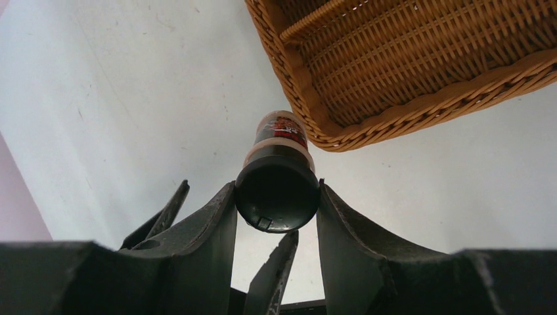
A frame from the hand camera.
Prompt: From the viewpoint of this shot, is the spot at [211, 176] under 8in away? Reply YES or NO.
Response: NO

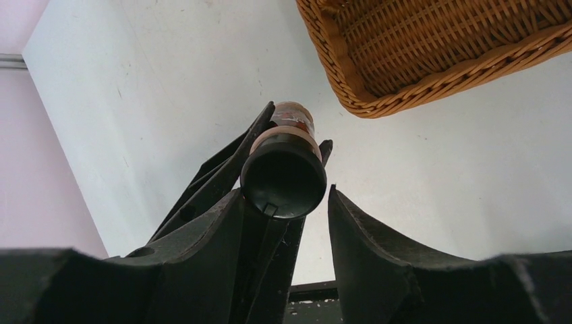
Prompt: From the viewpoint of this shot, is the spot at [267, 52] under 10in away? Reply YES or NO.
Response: NO

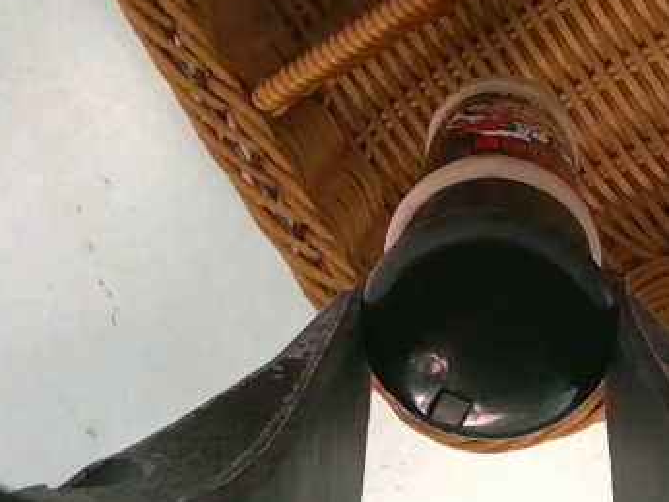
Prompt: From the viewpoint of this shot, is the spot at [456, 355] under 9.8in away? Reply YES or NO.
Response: YES

